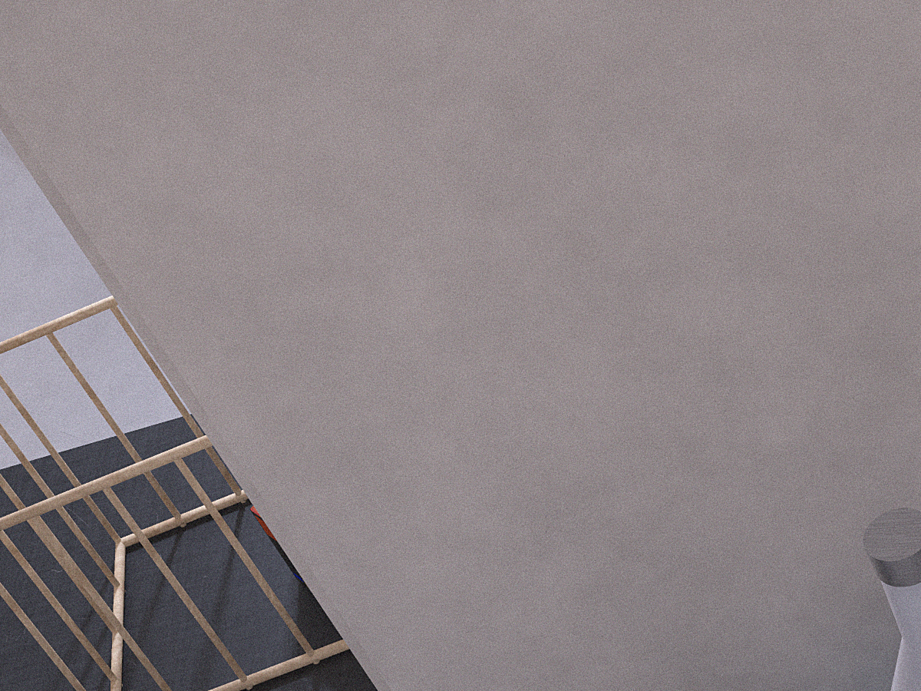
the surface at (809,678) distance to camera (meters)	1.157
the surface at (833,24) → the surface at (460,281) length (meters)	0.196
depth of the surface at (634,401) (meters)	1.040
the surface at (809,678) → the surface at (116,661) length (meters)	0.611
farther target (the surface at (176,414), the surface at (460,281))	surface at (176,414)
